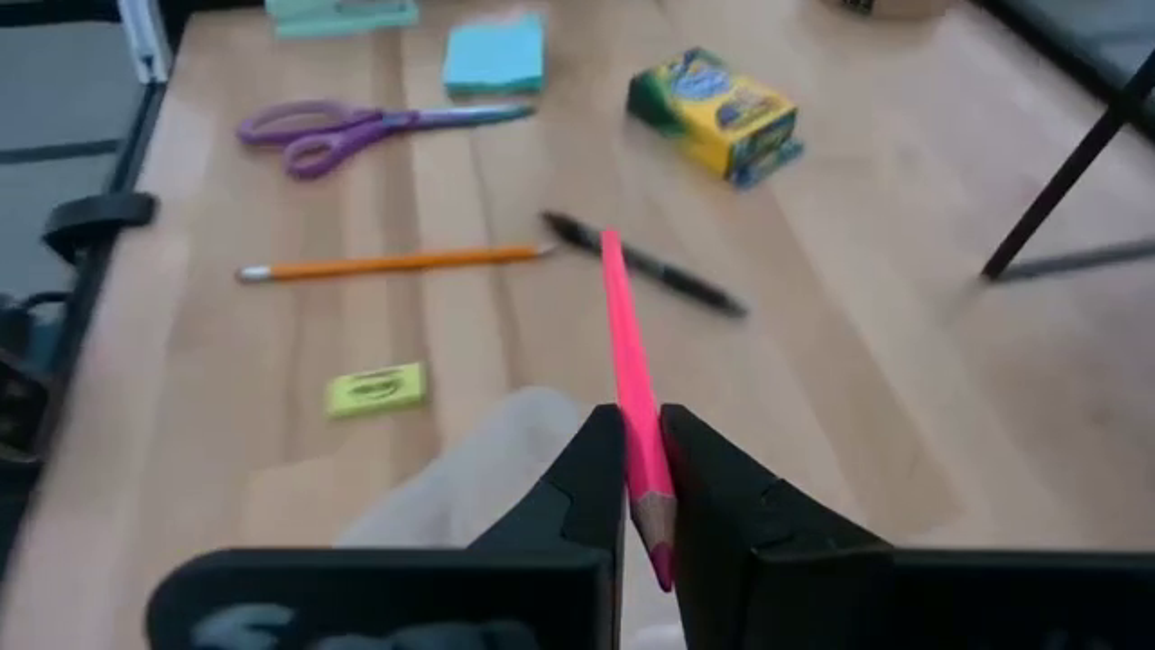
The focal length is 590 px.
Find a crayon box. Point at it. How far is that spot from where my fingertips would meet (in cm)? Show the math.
Where the fingertips would meet: at (637, 428), depth ≈ 10.9 cm
Crayon box: at (711, 109), depth ≈ 39.8 cm
Forward = object depth - fingertip depth = 39.8 - 10.9 = 28.9 cm
Right of the fingertips ≈ 7.9 cm
Down from the fingertips ≈ -16.7 cm
Total distance = sqrt(forward^2 + right^2 + down^2) = sqrt(28.9^2 + 7.9^2 + (-16.7)^2) = 34.3 cm
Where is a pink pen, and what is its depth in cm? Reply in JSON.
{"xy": [646, 468], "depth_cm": 9.0}
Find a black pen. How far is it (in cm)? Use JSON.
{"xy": [580, 235], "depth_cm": 36.0}
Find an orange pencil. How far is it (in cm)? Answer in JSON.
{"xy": [511, 253], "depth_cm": 35.1}
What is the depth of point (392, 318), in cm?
32.7
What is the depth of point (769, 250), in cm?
36.1
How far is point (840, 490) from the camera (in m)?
0.27
